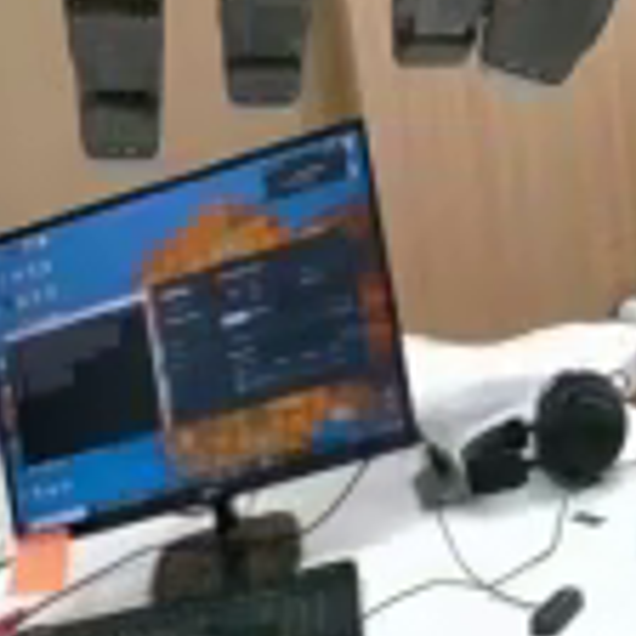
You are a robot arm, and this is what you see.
From the lens, the monitor at x=207, y=337 is about 1.01 m away.
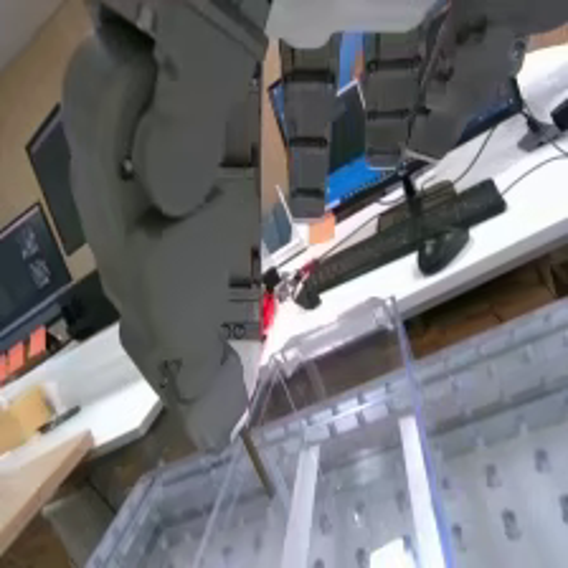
From the lens, point x=488, y=264 is about 0.53 m away.
